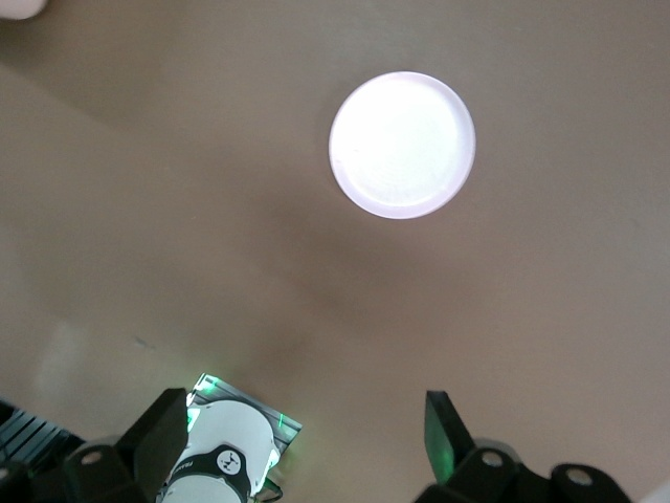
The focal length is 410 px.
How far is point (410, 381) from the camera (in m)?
0.659
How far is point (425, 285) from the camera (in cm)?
60.2
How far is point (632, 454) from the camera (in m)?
0.673
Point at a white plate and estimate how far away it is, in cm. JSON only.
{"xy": [403, 128], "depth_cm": 52.7}
